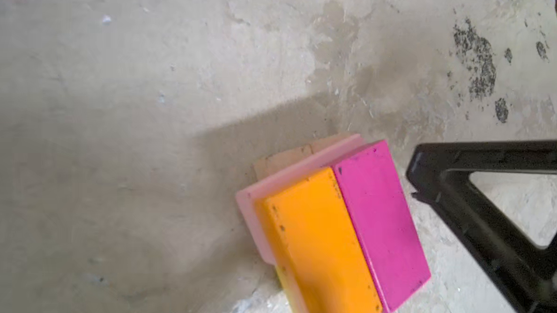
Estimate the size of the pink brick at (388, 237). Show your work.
True size ≈ 6.0 cm
Opposite edges: (357, 150), (409, 296)
Size in the image = sqrt((409 - 357)^2 + (296 - 150)^2) = 155 px
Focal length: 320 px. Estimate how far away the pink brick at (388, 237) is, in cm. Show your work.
Depth = focal length * true size / size in the image = 320 * 6.0 / 155 = 12.4 cm
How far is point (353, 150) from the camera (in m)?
0.13
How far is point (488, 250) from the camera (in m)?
0.11
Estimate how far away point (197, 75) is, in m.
0.14
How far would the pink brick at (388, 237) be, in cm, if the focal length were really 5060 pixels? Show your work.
Depth = focal length * true size / size in the image = 5060 * 6.0 / 155 = 195.9 cm
